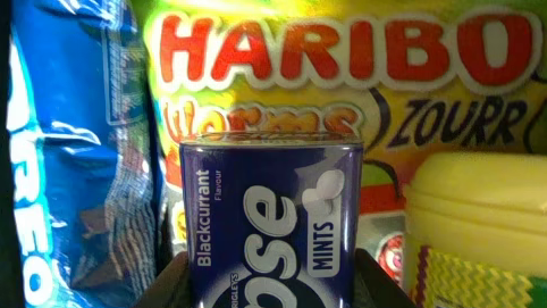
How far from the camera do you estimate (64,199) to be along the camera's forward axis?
113mm

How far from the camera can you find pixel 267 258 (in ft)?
0.24

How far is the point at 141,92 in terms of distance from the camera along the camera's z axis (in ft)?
0.41

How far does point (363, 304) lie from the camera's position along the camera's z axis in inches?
2.77

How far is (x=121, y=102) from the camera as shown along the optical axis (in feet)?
0.38

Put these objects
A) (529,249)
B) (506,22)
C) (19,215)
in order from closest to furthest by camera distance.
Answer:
(529,249) < (506,22) < (19,215)

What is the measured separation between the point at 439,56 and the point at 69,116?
10.7 centimetres

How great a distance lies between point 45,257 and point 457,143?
12.7cm

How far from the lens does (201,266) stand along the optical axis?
0.07 metres

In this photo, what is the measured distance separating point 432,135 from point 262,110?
0.156 feet

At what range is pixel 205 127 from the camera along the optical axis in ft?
0.38

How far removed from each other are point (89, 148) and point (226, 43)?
0.05m

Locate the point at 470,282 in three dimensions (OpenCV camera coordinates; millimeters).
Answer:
(36, 23, 68)

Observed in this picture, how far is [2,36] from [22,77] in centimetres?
2.7

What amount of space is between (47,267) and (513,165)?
130 millimetres

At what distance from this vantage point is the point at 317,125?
10.4 cm

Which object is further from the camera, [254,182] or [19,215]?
[19,215]

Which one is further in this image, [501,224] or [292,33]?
[292,33]

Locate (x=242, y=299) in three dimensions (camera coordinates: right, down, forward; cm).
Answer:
(-0.6, 2.9, 7.5)

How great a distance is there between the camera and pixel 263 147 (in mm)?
71

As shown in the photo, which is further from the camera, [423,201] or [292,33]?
[292,33]

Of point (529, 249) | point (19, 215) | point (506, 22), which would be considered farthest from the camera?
point (19, 215)

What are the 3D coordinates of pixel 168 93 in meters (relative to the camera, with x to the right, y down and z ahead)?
(-0.034, -0.020, 0.119)
